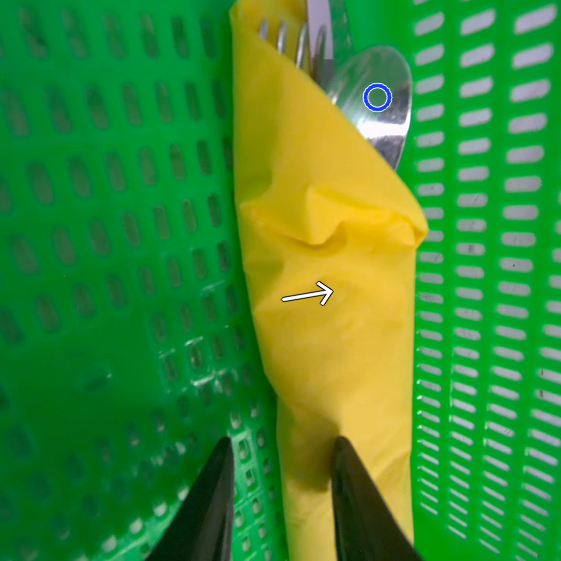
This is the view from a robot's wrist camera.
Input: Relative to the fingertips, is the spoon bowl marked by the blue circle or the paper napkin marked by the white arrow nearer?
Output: paper napkin
